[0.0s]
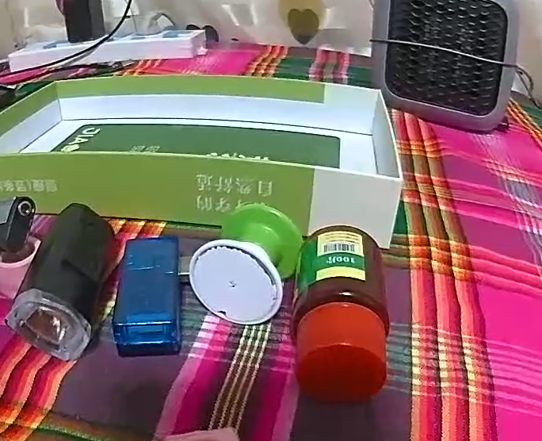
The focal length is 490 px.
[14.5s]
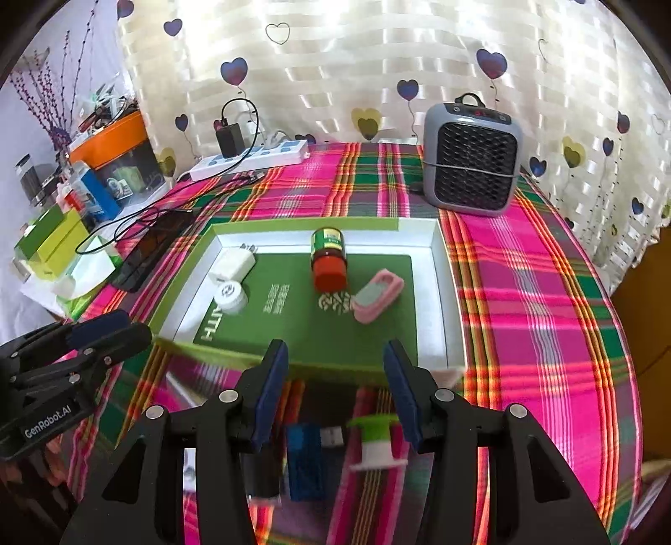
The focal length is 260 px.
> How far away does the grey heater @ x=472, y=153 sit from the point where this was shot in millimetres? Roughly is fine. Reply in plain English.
Close to 222 mm.
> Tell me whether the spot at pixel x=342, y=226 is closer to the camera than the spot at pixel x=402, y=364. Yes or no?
no
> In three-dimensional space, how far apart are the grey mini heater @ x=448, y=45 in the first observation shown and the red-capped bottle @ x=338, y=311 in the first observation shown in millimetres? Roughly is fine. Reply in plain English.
300 mm
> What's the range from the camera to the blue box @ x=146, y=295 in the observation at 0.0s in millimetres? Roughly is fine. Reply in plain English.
160 mm.
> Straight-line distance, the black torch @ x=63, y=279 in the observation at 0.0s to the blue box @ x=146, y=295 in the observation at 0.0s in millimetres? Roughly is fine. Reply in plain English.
Approximately 29 mm.
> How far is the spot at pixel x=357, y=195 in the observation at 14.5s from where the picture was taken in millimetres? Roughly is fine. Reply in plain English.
326 mm from the camera.
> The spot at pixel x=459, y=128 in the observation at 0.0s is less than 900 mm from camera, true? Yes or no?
yes
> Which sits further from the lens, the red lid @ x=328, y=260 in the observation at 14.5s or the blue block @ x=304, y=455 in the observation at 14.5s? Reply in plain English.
The red lid is the more distant one.
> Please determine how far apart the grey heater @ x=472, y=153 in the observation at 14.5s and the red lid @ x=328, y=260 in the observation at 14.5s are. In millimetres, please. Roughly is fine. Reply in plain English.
About 194 mm apart.
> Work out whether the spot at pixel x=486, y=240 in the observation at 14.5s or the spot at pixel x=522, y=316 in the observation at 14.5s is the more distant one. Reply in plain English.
The spot at pixel x=486, y=240 in the observation at 14.5s lies farther out.
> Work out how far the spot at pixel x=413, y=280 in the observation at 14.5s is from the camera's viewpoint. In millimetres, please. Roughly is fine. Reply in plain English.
220 mm.
